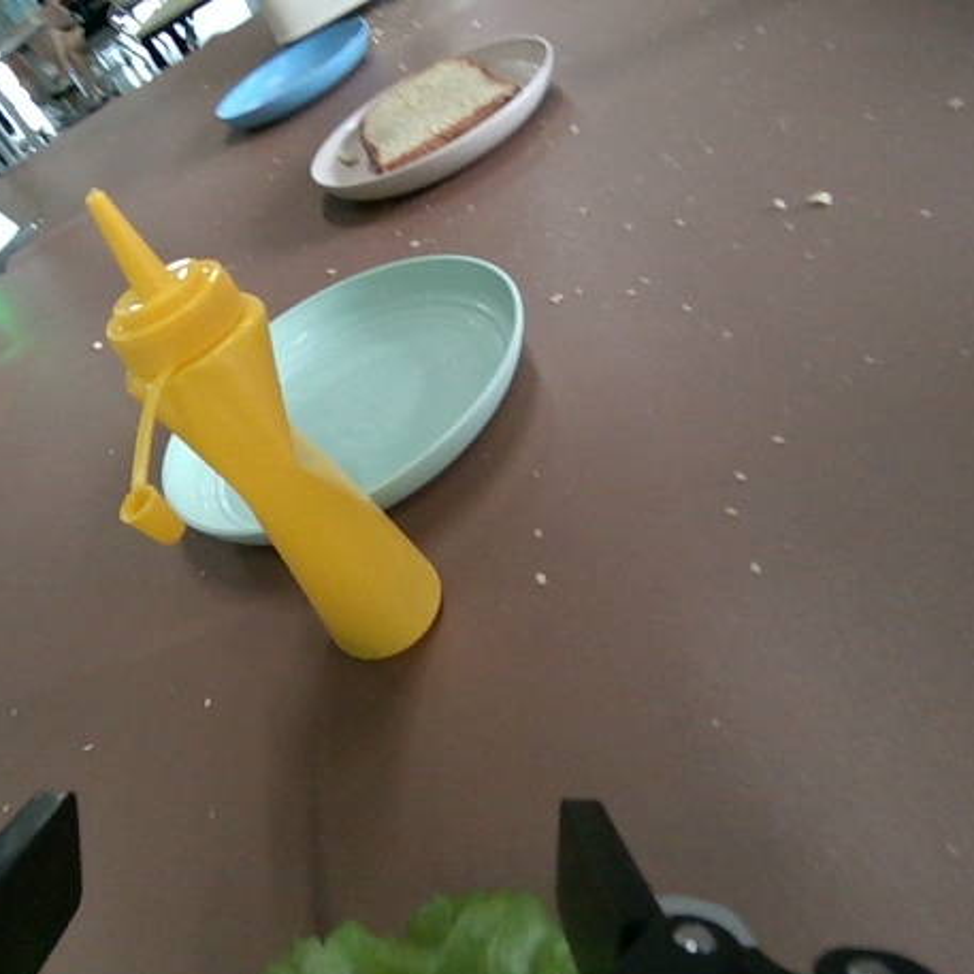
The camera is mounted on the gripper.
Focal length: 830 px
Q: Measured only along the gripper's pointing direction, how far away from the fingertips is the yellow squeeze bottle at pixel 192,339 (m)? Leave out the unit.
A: 0.067
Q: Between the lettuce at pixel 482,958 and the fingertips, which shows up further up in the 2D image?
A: the fingertips
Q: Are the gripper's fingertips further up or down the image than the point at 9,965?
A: up
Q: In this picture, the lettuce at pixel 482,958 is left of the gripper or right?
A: right
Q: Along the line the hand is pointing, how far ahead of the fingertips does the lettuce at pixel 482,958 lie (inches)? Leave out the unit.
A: 1.5
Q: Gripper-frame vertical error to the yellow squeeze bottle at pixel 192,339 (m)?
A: up by 0.099
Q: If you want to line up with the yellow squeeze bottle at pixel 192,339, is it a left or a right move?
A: left
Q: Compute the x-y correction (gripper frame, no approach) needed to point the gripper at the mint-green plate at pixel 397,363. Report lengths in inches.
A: right by 0.9, up by 4.2
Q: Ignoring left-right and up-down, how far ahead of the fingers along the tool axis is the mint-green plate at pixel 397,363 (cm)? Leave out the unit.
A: 28.3
